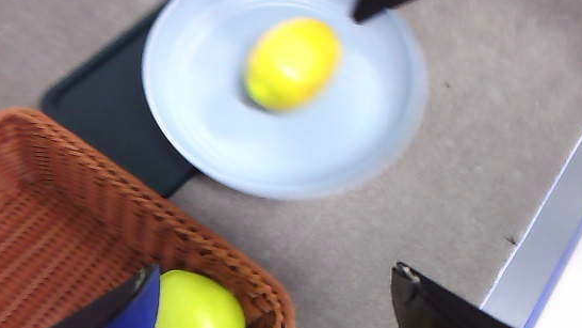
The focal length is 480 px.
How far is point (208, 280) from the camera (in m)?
0.322
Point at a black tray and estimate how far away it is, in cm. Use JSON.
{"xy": [97, 102], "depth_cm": 46.2}
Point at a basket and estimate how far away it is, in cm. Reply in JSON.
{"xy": [41, 224], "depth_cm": 40.3}
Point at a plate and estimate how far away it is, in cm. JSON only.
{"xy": [316, 150], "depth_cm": 43.1}
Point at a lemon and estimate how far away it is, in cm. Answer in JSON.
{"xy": [294, 59], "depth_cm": 38.3}
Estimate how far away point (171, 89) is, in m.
0.422
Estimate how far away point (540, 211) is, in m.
0.420
